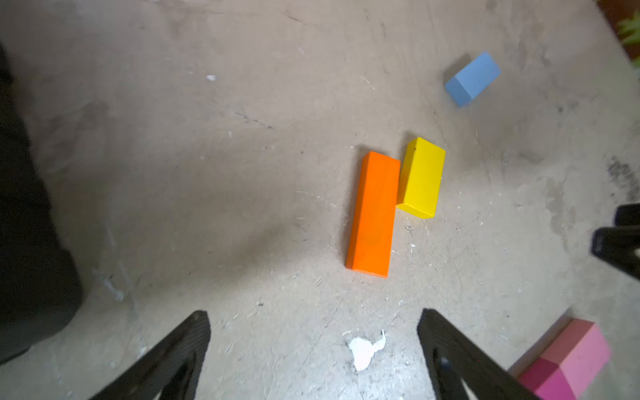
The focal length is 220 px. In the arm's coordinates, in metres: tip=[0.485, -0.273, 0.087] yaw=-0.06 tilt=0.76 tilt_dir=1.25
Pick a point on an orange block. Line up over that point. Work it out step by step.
Orange block: pixel (372, 231)
Spot straight below the gripper: (295, 298)
Error right in the picture: about 0.055 m
Error up in the picture: about 0.044 m
Picture right, in the arm's axes = (cos(yaw), sin(yaw)) = (cos(-0.06), sin(-0.06)) = (0.998, -0.060)
Picture up, in the arm's axes = (-sin(yaw), cos(yaw)) = (0.060, 0.998)
Move = error right * picture right + error up * picture up = 0.055 * (0.998, -0.060) + 0.044 * (0.060, 0.998) = (0.058, 0.041) m
Goal = tip + move = (0.485, -0.273) + (0.058, 0.041) = (0.543, -0.232) m
Length of the move = sqrt(0.058^2 + 0.041^2) = 0.071 m
Lined up before the move (within 0.02 m)? 0.071 >= 0.02, so no
